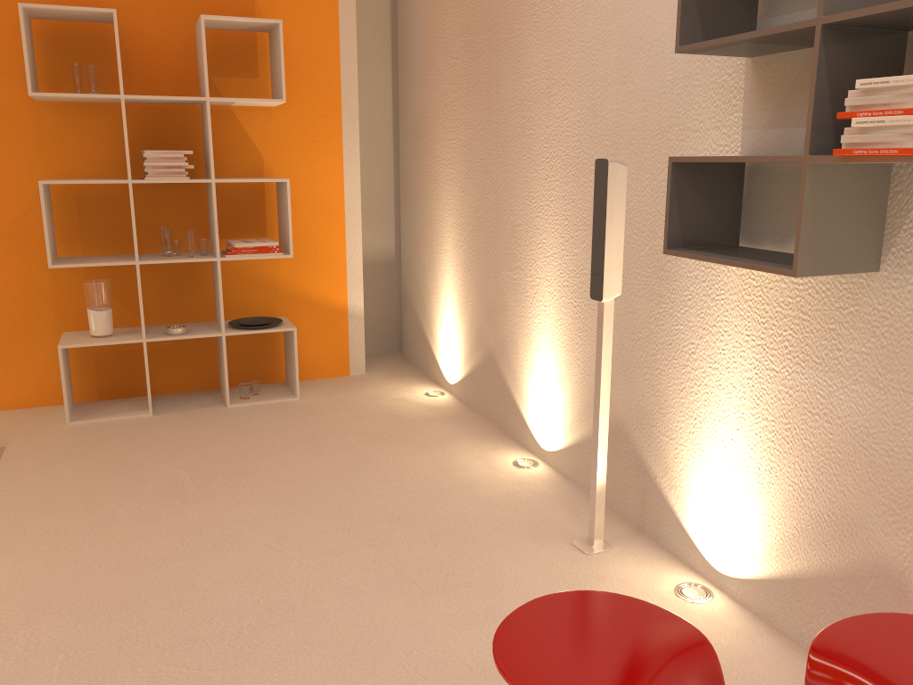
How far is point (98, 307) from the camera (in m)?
4.03
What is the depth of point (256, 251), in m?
4.26
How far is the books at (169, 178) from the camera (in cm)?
407.4
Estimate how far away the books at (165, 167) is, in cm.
406.7
